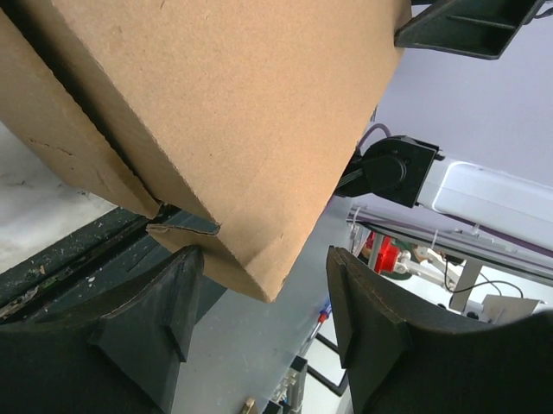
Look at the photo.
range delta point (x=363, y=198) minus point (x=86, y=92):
666 mm
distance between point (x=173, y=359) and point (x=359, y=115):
175 mm
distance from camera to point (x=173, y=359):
109 mm
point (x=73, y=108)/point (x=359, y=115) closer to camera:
point (x=73, y=108)
